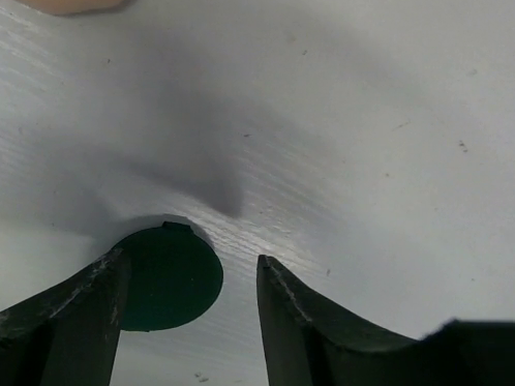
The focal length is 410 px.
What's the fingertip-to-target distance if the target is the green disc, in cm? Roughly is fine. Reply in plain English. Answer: Approximately 2 cm.
